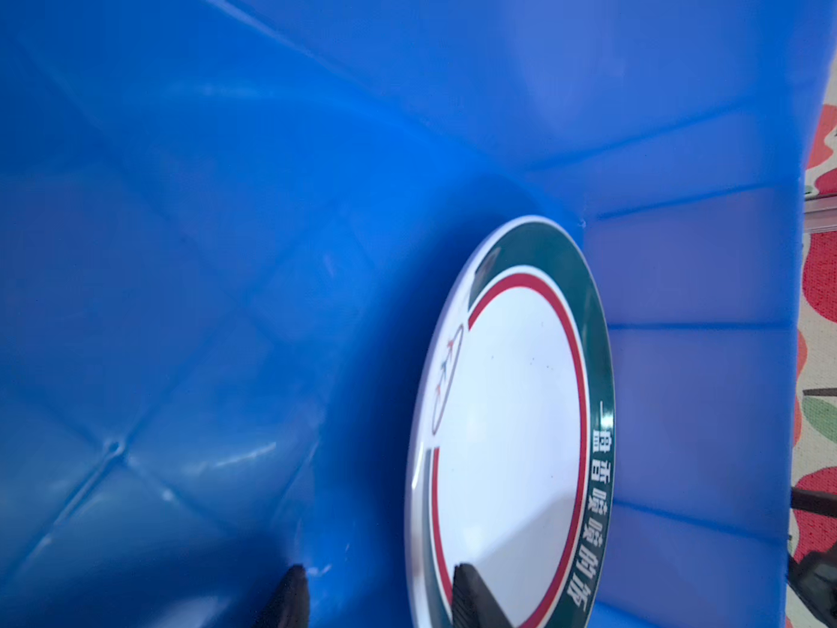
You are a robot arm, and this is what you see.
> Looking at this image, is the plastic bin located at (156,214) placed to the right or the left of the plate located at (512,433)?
left
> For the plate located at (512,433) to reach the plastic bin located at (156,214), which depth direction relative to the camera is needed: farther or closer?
closer
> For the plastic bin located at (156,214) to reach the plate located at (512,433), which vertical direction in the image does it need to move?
down
